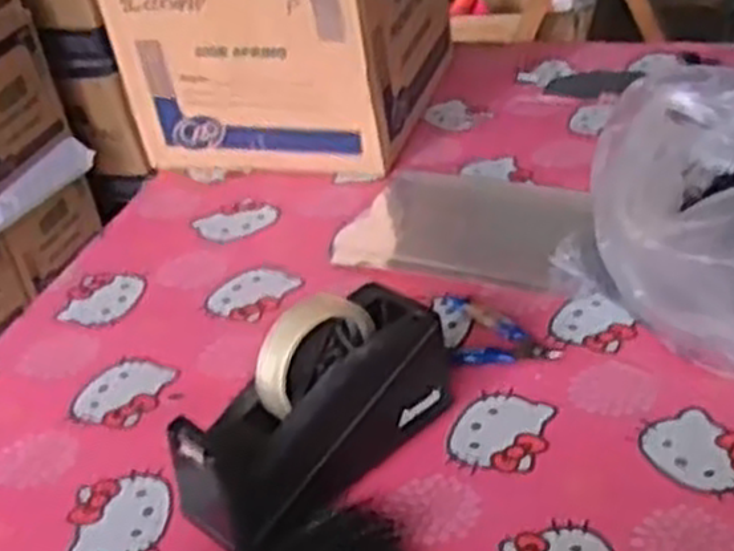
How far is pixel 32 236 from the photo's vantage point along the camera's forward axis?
2529 mm

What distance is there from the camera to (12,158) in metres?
2.45

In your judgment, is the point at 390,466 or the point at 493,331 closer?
the point at 390,466

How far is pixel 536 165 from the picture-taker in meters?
1.10

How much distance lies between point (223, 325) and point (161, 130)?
349 mm

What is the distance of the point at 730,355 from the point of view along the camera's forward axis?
712 millimetres

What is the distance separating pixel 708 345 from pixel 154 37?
2.261ft

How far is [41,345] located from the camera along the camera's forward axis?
0.96 metres

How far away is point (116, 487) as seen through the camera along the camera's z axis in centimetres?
77.3

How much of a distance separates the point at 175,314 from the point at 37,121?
1.75 meters

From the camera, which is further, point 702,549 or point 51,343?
point 51,343

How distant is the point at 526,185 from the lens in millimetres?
1077

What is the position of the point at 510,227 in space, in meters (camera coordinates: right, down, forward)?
(0.155, -0.051, 1.082)

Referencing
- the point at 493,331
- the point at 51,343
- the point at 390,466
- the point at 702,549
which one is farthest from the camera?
the point at 51,343

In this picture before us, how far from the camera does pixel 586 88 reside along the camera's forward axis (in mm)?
1245

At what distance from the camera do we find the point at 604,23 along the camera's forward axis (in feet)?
8.50

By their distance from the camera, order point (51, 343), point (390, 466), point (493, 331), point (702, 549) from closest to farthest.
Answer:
point (702, 549)
point (390, 466)
point (493, 331)
point (51, 343)

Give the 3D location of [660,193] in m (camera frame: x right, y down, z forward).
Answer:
(0.243, -0.069, 0.820)

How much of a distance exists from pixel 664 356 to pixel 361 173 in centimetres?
45.6

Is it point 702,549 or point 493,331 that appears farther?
point 493,331

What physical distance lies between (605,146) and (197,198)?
0.49 meters

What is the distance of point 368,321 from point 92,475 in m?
0.25

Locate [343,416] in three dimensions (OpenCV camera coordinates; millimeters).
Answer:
(-16, 98, 699)
